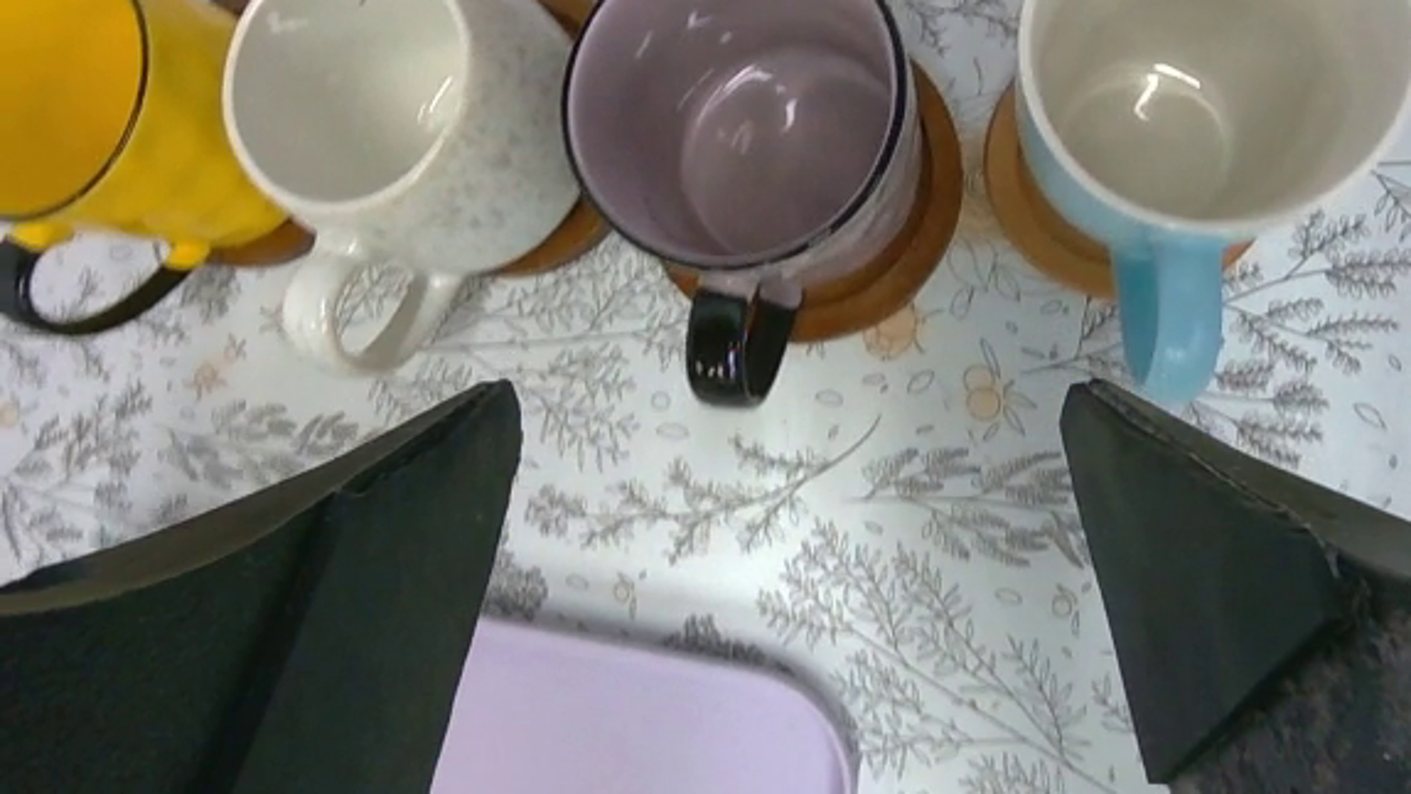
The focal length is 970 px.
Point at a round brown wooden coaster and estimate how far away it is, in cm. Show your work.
Pixel: (1063, 249)
Endpoints: (990, 129), (1085, 293)
Size in pixels = √((1085 − 990)² + (293 − 129)²) = 190 px
Real size ≈ 6.0 cm
Depth = focal length × real size / size in pixels = 970 × 6.0 / 190 = 30.6 cm
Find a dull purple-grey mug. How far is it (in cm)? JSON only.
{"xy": [741, 99], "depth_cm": 32.4}
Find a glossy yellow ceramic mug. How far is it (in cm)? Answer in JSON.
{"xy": [111, 52], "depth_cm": 33.7}
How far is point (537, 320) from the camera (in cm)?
34.5
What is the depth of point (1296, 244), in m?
0.296
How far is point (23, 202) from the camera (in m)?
0.297
